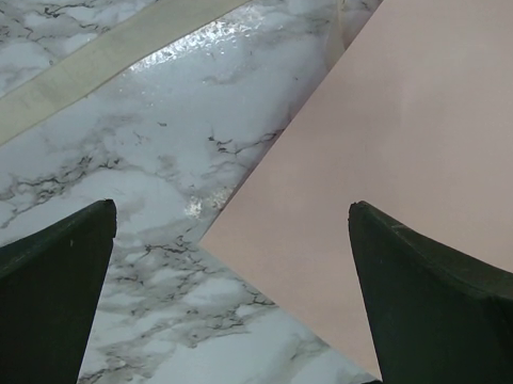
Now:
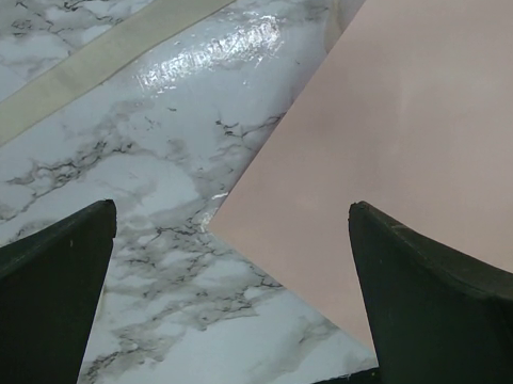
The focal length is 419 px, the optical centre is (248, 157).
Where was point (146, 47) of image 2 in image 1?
[135, 58]
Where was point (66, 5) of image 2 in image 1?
[47, 11]
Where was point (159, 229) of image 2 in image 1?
[148, 247]
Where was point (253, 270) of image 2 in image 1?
[245, 288]
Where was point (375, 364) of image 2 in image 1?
[367, 379]
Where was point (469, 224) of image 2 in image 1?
[466, 244]
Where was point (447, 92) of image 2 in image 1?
[449, 111]
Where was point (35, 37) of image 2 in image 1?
[13, 45]
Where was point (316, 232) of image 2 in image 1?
[310, 250]
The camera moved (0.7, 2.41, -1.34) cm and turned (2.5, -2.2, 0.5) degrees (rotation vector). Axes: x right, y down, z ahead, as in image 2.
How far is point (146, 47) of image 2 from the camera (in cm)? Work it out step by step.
Match in image 1: (135, 58)
Lens distortion: small
With the camera's turn undone = (135, 58) rotated by (-2.5, 2.2, -0.5) degrees = (152, 79)
Parallax in y = 79 - 47 = 32 px
Pixels from centre = 79 - 157 = -78 px
Depth = (focal length * move down - pixels from centre * move ahead) / parallax = (419 * 2.41 - (-78) * (-1.34)) / 32 = (1009.79 - 104.52) / 32 = 905.27 / 32 = 28.3 cm
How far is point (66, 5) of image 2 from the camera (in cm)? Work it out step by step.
Match in image 1: (47, 11)
Lens distortion: small
With the camera's turn undone = (47, 11) rotated by (-2.5, 2.2, -0.5) degrees = (68, 35)
Parallax in y = 35 - 5 = 30 px
Pixels from centre = 35 - 157 = -122 px
Depth = (focal length * move down - pixels from centre * move ahead) / parallax = (419 * 2.41 - (-122) * (-1.34)) / 30 = (1009.79 - 163.48) / 30 = 846.31 / 30 = 28.2 cm
